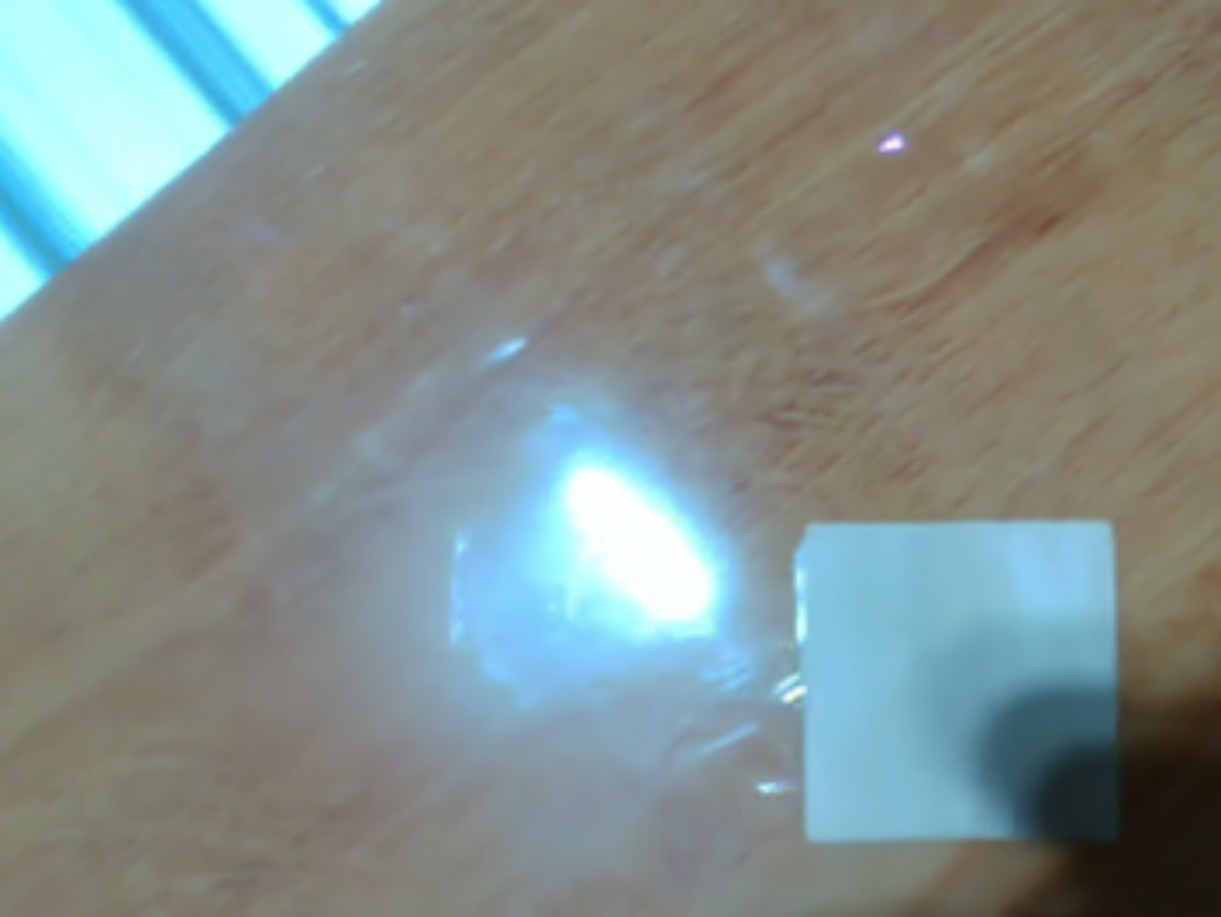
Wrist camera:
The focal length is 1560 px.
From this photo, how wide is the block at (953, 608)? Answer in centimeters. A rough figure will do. It's about 5 cm across.
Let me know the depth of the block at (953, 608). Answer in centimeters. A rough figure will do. Depth: 24 cm.
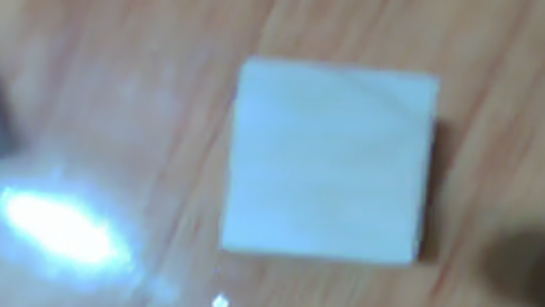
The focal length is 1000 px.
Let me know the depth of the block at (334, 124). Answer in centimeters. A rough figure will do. Depth: 25 cm.
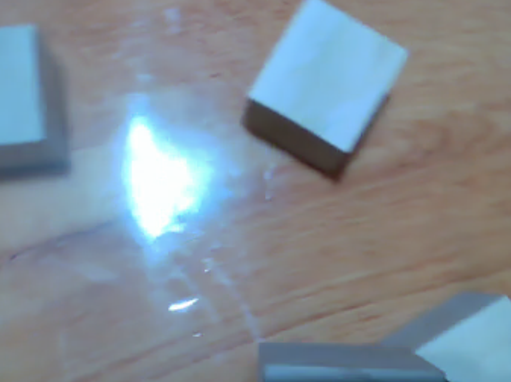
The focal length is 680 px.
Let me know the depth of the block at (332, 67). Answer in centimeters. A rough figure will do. Depth: 29 cm.
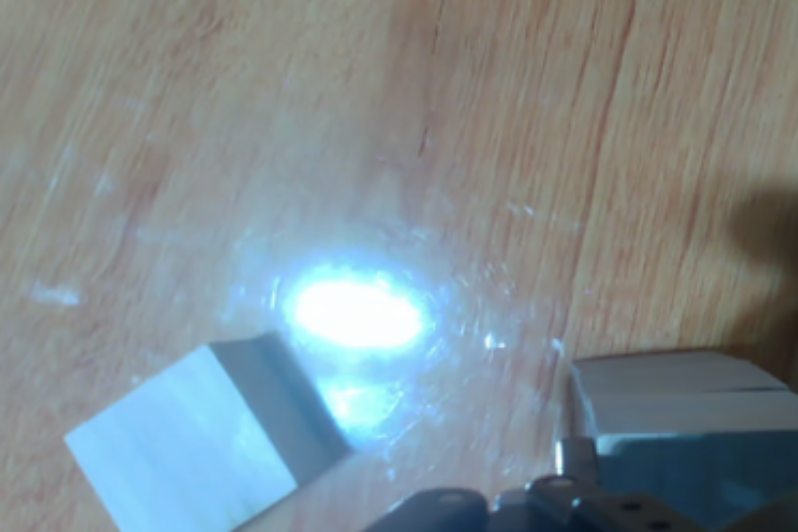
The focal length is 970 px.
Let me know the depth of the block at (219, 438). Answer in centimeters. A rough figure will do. Depth: 28 cm.
